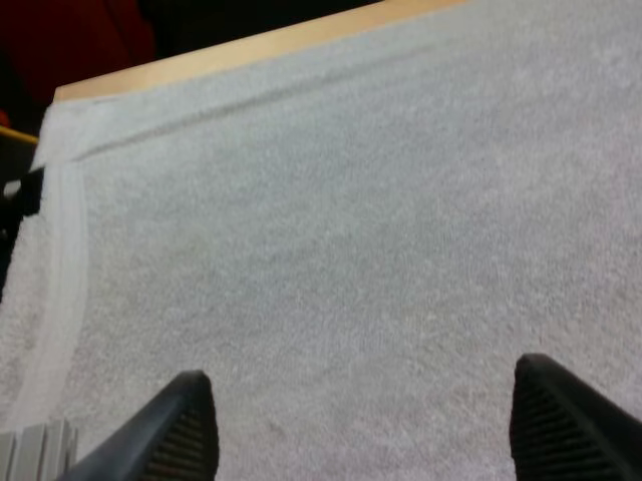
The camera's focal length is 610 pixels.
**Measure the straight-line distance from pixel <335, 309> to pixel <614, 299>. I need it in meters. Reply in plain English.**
About 0.135 metres, straight-line.

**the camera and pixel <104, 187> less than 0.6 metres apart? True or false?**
True

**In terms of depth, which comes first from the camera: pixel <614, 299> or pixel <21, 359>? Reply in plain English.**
Closer: pixel <614, 299>

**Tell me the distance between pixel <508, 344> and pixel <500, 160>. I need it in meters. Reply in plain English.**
My estimate is 0.131 metres.

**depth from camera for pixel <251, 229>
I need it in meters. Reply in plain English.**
I'd say 0.368 metres.

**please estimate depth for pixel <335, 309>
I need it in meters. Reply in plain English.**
Maybe 0.316 metres.

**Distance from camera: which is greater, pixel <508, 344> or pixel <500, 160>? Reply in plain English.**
Pixel <500, 160>, it's more distant.

